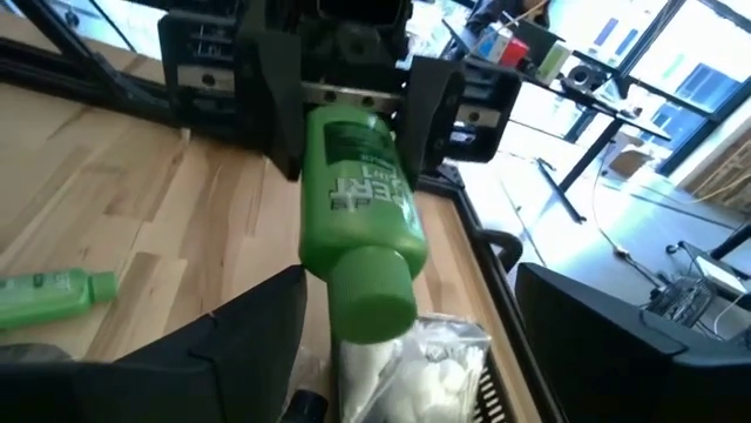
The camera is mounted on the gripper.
If the white crinkly packet located at (418,364) shifted slightly right in the frame, would the horizontal distance between the white crinkly packet located at (418,364) and the green tube shrink?
Answer:
No.
If this photo were flipped left-to-right, would the green tube appear to the left or right of the white crinkly packet located at (418,364)?
Answer:
Right.
